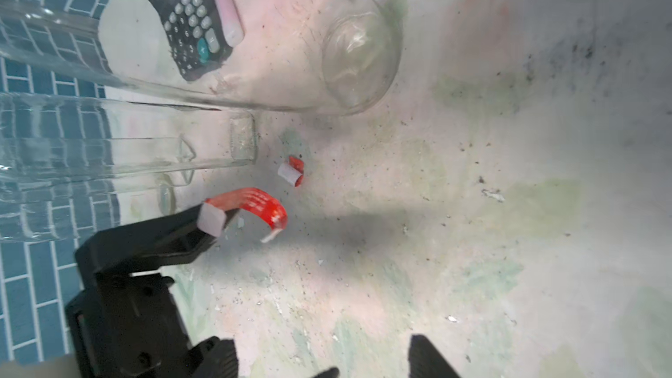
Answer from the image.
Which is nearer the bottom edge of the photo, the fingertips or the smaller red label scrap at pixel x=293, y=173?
the fingertips
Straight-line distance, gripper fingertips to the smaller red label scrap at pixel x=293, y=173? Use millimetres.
188
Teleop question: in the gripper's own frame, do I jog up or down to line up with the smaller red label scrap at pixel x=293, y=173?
down
